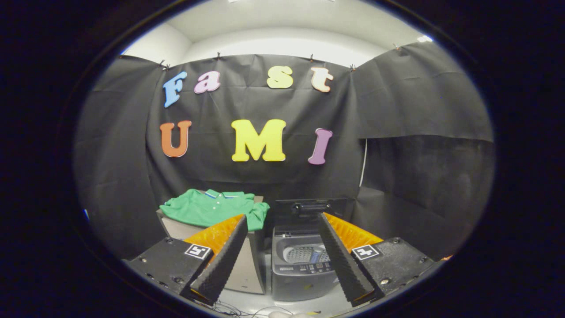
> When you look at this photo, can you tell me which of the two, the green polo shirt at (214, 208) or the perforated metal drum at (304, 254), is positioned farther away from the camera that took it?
Looks like the perforated metal drum.
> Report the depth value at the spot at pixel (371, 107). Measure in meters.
Its depth is about 0.768m.
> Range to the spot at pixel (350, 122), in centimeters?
Looks like 96.4cm.
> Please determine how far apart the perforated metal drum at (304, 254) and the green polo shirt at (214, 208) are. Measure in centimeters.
About 53.4cm.
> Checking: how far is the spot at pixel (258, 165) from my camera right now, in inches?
Around 36.7in.
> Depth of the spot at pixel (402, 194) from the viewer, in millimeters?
Somewhere near 601mm.
